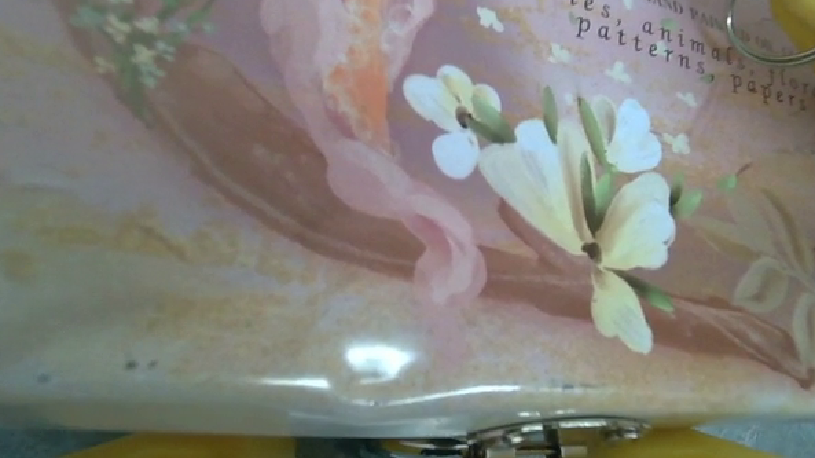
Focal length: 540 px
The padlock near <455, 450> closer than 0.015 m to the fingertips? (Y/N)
N.
